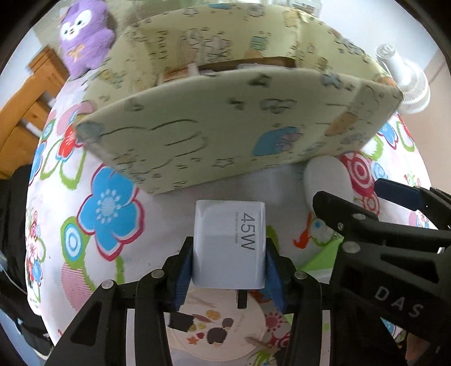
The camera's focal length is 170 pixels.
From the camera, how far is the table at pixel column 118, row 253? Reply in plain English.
The camera is 125 millimetres from the table.
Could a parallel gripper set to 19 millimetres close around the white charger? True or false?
false
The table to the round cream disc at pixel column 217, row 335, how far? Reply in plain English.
roughly 107 millimetres
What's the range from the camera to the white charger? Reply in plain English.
Depth: 99 millimetres.
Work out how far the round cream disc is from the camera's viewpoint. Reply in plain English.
I'd say 102 millimetres.
